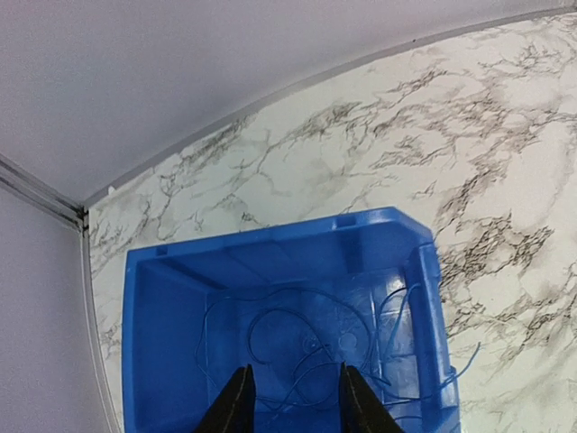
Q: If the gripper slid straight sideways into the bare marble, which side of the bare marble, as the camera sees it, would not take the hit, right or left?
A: right
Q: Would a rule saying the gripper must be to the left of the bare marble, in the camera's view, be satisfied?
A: yes
